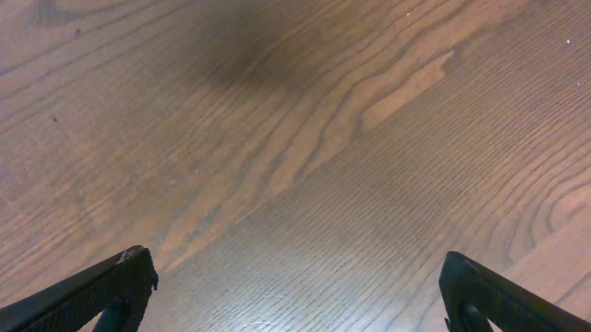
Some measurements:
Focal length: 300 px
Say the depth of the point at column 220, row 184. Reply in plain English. Close to 27.6 centimetres.
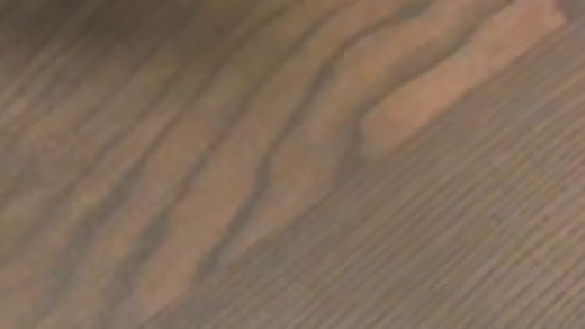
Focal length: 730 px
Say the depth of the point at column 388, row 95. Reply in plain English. Close to 30.0 centimetres.
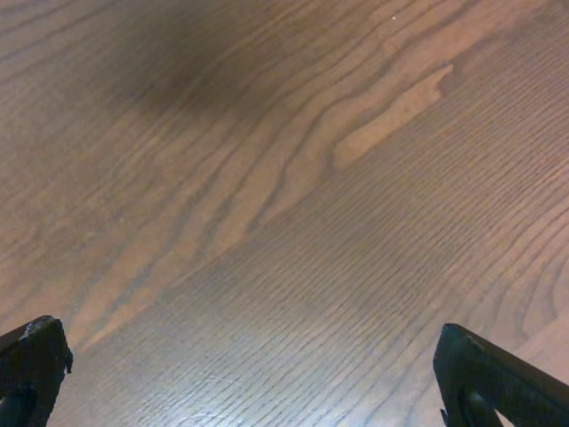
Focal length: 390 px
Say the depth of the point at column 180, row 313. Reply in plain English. Close to 26.6 centimetres.
